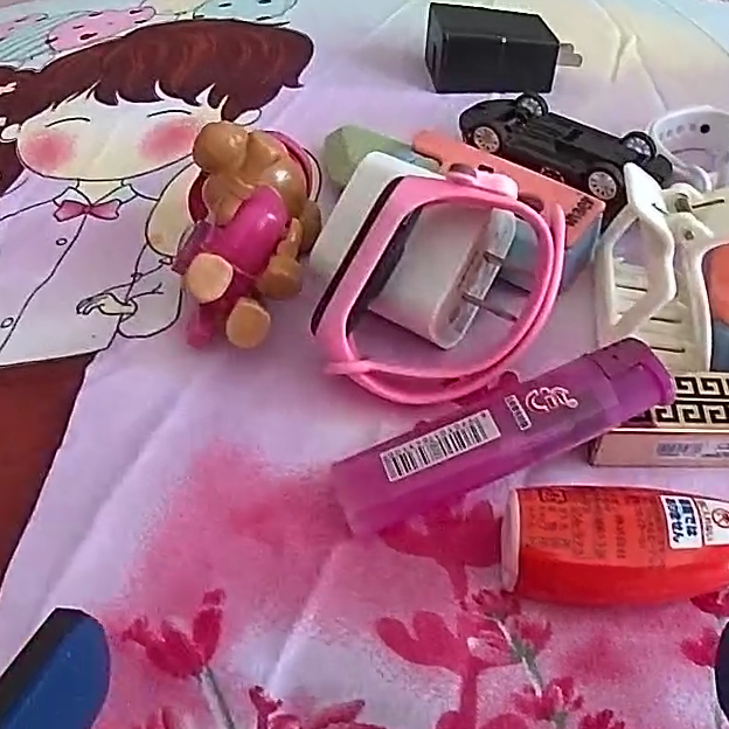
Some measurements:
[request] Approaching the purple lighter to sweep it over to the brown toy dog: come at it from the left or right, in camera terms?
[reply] Right.
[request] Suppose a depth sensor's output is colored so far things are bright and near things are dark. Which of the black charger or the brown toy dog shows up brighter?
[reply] The black charger.
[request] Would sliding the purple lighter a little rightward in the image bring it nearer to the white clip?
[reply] Yes.
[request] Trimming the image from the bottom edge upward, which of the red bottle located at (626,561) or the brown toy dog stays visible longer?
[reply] The brown toy dog.
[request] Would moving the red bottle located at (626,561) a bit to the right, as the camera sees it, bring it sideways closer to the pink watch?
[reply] No.
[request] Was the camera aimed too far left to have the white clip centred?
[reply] Yes.
